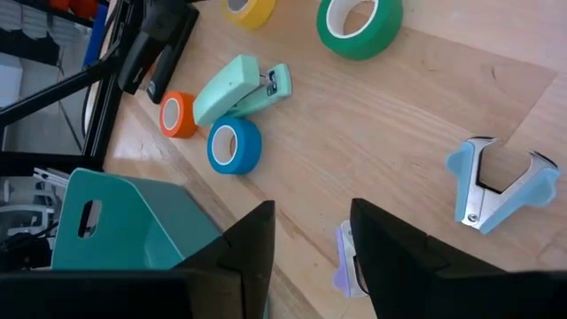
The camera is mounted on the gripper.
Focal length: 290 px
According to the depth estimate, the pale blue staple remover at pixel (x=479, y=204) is 165 millimetres from the camera.
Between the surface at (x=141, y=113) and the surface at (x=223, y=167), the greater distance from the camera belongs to the surface at (x=141, y=113).
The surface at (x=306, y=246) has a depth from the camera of 261 millimetres.
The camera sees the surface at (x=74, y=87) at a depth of 492 millimetres.
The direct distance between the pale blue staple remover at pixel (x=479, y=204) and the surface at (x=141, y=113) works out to 499 millimetres.
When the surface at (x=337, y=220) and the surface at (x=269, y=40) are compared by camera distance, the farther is the surface at (x=269, y=40).
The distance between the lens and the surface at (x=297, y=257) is 267 millimetres.
